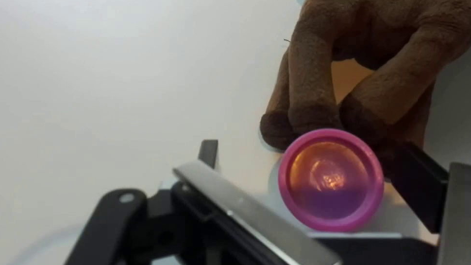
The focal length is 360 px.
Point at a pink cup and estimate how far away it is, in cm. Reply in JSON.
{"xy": [330, 176], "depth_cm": 17.0}
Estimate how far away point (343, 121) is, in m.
0.201
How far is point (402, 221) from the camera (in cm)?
21.2
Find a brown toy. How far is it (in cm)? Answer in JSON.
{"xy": [400, 22], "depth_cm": 19.7}
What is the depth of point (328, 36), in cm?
20.1
